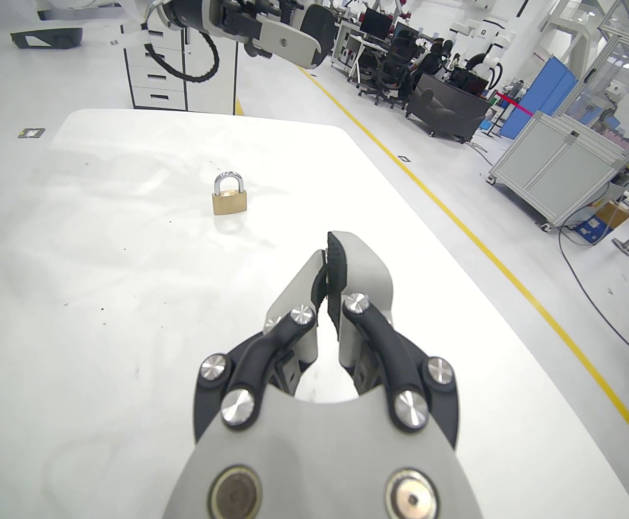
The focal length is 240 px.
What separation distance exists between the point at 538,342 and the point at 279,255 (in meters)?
1.666

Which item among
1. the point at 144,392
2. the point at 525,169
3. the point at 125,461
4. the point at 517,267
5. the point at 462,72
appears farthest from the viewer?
the point at 462,72

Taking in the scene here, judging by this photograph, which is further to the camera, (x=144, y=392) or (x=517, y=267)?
(x=517, y=267)

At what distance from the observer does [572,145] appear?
2.043 m

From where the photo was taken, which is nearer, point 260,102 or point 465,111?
point 260,102

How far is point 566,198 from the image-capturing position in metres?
2.132

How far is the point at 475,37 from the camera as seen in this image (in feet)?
10.062

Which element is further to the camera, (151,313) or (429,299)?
(429,299)

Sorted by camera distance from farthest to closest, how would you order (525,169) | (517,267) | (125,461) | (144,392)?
(525,169), (517,267), (144,392), (125,461)

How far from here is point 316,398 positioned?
20.2 cm

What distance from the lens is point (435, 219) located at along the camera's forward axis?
6.051 ft

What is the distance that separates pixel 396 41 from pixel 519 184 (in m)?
2.866

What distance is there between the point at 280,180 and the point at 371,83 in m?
4.557

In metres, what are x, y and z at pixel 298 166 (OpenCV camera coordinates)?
(-0.041, -0.159, 0.467)

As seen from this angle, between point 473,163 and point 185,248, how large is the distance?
381.6 cm

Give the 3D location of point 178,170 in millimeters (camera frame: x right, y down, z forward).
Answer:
(-230, -124, 372)

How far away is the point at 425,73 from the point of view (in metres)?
3.468

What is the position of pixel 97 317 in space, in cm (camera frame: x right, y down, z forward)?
(-20.7, 6.7, 20.1)

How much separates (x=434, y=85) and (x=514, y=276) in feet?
10.373

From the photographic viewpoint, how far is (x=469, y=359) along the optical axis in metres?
0.267

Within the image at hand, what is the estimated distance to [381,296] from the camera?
98 millimetres

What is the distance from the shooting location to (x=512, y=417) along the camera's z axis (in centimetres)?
23.0

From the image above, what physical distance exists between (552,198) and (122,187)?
3.286 meters
